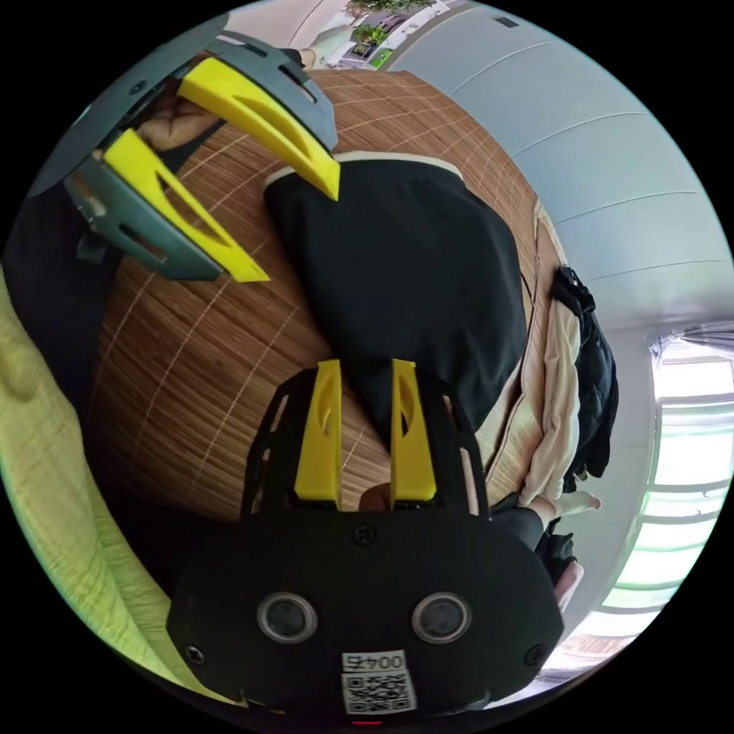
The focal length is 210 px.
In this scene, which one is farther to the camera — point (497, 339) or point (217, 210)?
point (497, 339)

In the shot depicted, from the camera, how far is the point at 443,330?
0.674 ft

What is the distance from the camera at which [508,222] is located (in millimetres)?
371

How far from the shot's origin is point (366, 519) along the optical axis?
0.048 m

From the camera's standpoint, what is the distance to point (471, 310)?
215mm

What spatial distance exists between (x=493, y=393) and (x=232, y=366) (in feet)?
0.928

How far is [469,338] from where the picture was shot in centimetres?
21.7

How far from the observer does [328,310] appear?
16.3cm

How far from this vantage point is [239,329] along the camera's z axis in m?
0.154

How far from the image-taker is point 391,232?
17.4 centimetres

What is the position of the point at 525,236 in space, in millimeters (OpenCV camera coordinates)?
(429, -376, 418)

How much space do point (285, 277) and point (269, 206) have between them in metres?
0.075

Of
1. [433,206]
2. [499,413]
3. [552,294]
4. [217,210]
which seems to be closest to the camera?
[217,210]

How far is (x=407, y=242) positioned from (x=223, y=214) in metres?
0.176

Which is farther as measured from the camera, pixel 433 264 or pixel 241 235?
pixel 433 264

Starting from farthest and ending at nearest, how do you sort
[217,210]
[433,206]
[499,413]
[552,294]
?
[552,294]
[499,413]
[433,206]
[217,210]

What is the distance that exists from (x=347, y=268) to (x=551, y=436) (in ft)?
1.975

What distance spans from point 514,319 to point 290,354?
0.912 ft

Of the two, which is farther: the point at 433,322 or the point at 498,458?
the point at 498,458

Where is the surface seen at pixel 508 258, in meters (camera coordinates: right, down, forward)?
(0.194, -0.161, 0.236)

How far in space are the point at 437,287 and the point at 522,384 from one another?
11.65 inches

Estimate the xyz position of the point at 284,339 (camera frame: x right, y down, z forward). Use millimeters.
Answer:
(-72, -30, 171)

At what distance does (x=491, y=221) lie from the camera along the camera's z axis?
0.213 meters
